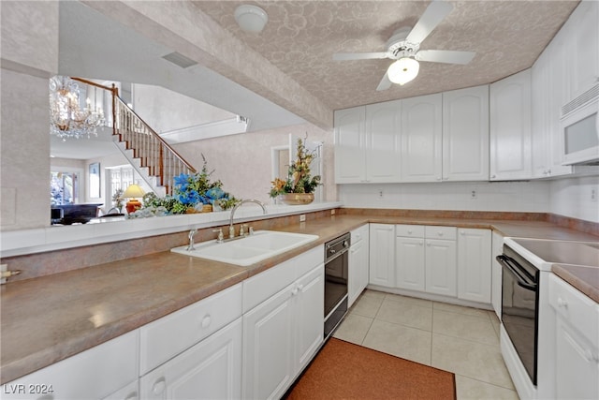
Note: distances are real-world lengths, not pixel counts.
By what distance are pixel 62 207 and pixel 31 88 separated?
8.38 metres

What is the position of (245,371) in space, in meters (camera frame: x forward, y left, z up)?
(1.12, 0.24, -0.77)

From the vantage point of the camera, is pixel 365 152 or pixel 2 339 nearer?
pixel 2 339

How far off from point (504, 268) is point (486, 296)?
1.09 m

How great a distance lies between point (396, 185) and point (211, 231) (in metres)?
2.67

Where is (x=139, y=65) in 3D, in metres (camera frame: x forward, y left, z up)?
(2.40, 1.53, 1.29)

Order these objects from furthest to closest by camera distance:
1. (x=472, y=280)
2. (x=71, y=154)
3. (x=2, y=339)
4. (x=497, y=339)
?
(x=71, y=154)
(x=472, y=280)
(x=497, y=339)
(x=2, y=339)

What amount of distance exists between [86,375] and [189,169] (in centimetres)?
505

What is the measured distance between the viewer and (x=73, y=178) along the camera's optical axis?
9.03 meters

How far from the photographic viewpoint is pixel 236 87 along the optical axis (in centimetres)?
322

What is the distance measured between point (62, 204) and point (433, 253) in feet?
34.6

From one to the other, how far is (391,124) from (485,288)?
2.13 m

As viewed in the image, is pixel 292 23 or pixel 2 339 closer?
pixel 2 339

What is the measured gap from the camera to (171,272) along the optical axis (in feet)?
3.56

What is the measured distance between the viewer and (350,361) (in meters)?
1.83

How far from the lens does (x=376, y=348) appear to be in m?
1.99

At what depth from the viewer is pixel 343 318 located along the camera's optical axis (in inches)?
95.2

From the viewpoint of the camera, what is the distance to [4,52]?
894mm

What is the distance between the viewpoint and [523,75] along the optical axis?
2445 mm

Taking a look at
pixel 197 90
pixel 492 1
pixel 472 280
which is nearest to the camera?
pixel 492 1

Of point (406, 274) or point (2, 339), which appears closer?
point (2, 339)

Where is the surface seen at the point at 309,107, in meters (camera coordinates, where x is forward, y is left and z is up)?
(2.99, -0.12, 1.11)

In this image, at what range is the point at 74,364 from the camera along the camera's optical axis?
0.59 metres
